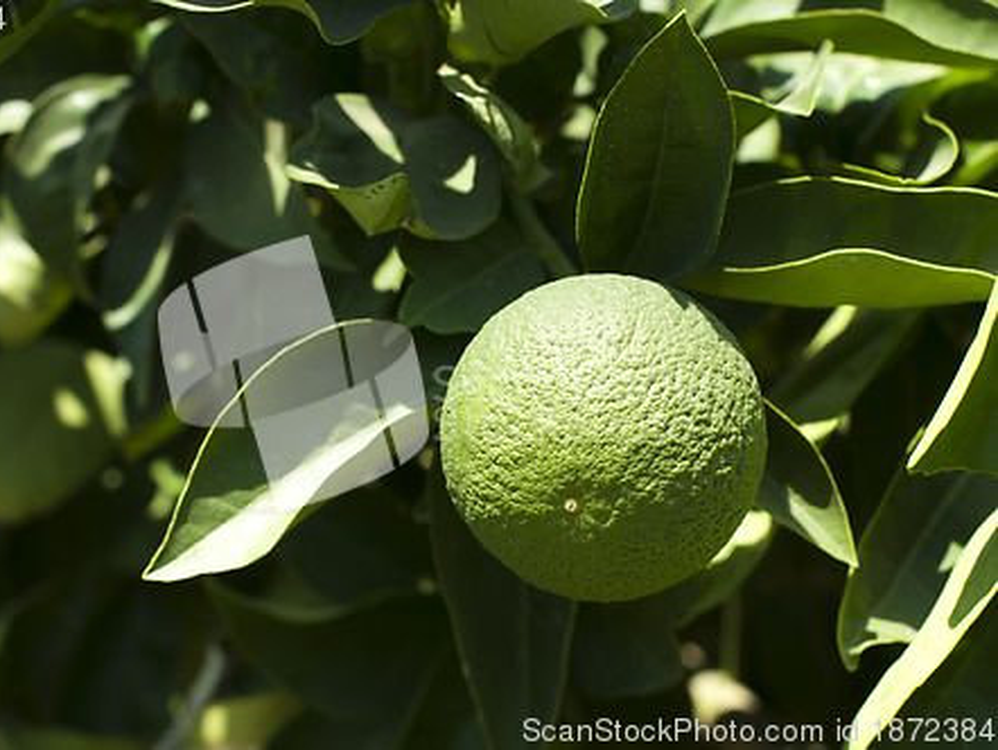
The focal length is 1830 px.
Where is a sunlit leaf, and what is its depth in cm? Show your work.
Position in the image: (658, 163)
Edge pixels: (635, 274), (687, 23)
Size in pixels = sqrt((687 - 635)^2 + (274 - 23)^2) = 256 px
Actual size ≈ 5.5 cm
Distance = focal length * actual size / size in pixels = 1830 * 5.5 / 256 = 39.3 cm
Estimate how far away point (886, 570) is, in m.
0.42
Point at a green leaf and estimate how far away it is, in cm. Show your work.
Position in the image: (242, 482)
Edge pixels: (147, 579), (380, 328)
Size in pixels = sqrt((380 - 147)^2 + (579 - 328)^2) = 342 px
Actual size ≈ 7.1 cm
Distance = focal length * actual size / size in pixels = 1830 * 7.1 / 342 = 38.0 cm
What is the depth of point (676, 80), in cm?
38.3
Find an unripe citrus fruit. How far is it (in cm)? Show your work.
Position in the image: (603, 437)
Edge pixels: (599, 274), (608, 599)
Size in pixels = sqrt((608 - 599)^2 + (599 - 274)^2) = 325 px
Actual size ≈ 6.5 cm
Distance = focal length * actual size / size in pixels = 1830 * 6.5 / 325 = 36.6 cm
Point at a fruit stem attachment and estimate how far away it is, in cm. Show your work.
Position in the image: (540, 236)
Edge pixels: (509, 188), (565, 274)
Size in pixels = sqrt((565 - 509)^2 + (274 - 188)^2) = 103 px
Actual size ≈ 2.4 cm
Distance = focal length * actual size / size in pixels = 1830 * 2.4 / 103 = 42.6 cm
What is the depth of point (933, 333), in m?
0.47
